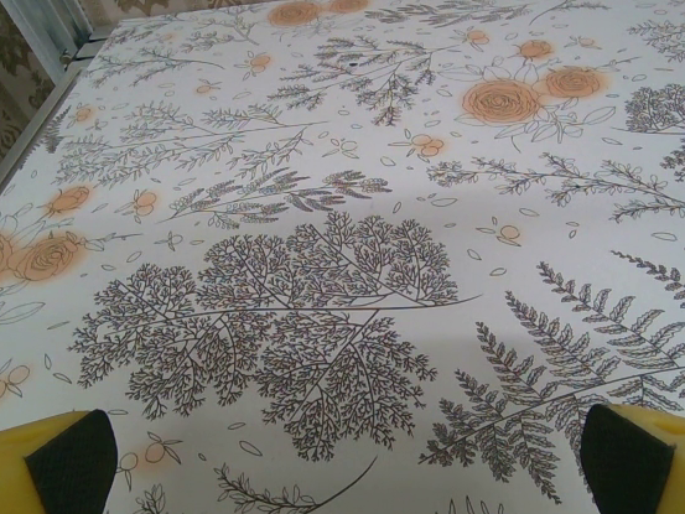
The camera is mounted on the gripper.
- closest to cam between point (582, 150) and point (634, 8)?
- point (582, 150)
- Point (405, 245) from point (634, 8), distance, in inches?
- around 9.3 in
- Could you estimate how far point (322, 462) is from the camera, in inches?
- around 6.1 in
- From the camera's point of view, is point (494, 284) more than 9 in away? Return a boolean.
- false
- When you look at this photo, can you tell me which of the two, point (446, 385) or point (405, 245), is positioned farther away from the camera that took it?
- point (405, 245)
- What depth does the camera see point (88, 330) at, in inches?
- around 7.8 in
- I want to know how far point (446, 385) is from point (322, 462). In inches, please.
- around 1.9 in
